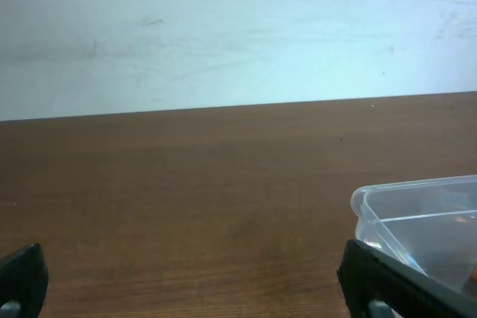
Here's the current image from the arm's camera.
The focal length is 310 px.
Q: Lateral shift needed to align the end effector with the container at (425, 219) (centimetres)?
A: 20cm to the right
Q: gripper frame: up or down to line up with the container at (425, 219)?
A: Down
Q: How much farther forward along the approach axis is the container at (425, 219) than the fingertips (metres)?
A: About 0.13m
